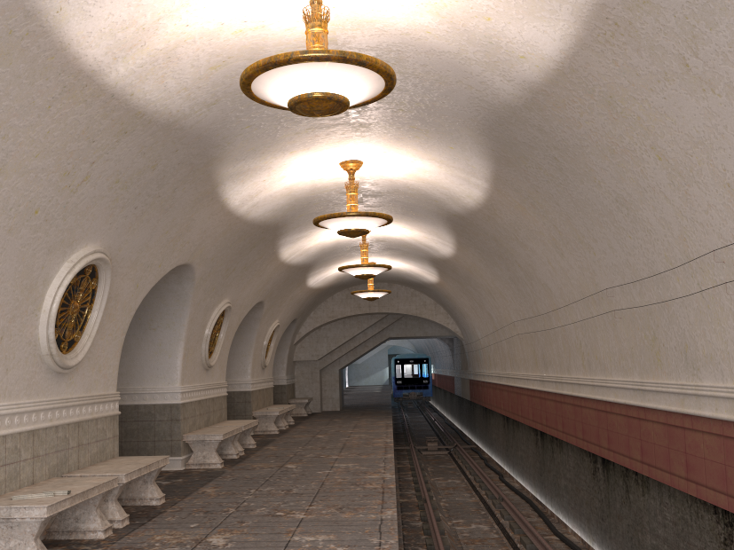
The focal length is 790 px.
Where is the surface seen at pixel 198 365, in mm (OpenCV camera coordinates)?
(-2731, 1458, 12609)

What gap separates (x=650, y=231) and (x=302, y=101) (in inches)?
127

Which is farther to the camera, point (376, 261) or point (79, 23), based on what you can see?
point (376, 261)

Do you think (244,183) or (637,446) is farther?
(244,183)

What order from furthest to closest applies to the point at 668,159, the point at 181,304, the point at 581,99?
the point at 181,304, the point at 581,99, the point at 668,159

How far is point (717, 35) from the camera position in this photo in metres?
4.17

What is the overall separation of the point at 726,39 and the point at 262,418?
14.7 meters

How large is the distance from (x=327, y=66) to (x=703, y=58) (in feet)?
6.88

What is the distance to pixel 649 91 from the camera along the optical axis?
16.8 feet

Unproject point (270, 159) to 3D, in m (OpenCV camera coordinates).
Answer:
(-1.11, -1.33, 9.04)

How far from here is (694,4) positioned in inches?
162

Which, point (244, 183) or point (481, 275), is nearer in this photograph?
point (244, 183)

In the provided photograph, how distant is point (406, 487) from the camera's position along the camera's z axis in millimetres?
15889

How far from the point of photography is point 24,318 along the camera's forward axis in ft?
21.1

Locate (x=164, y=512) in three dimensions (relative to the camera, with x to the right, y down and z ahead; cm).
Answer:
(-209, 245, 797)

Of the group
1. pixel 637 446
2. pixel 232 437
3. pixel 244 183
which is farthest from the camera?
pixel 232 437

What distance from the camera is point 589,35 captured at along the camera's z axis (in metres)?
5.04

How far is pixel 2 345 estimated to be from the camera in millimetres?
6131

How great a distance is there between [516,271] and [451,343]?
742 inches

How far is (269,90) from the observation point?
16.4 ft

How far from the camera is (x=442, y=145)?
873 centimetres

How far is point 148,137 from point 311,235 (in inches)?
298

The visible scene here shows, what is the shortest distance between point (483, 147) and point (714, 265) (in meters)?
3.09
